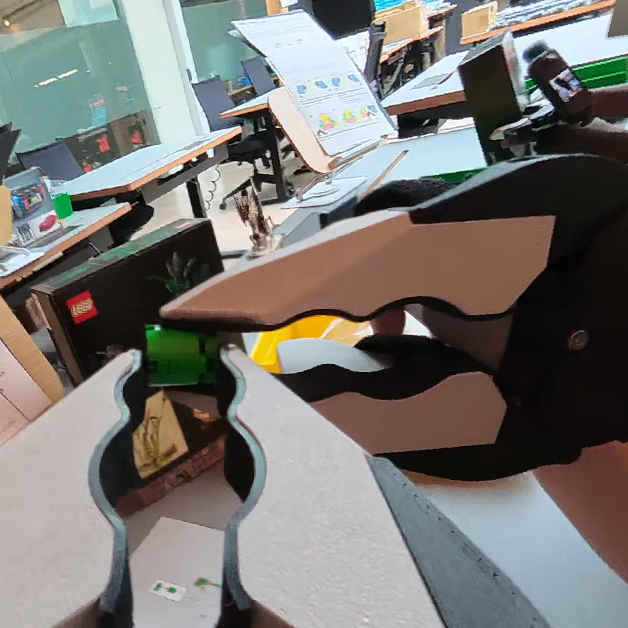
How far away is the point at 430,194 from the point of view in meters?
0.179

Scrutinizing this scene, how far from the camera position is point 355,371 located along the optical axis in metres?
0.163

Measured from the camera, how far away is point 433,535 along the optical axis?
8.2cm

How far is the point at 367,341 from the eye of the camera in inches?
7.71

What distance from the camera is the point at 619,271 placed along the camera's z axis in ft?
0.567
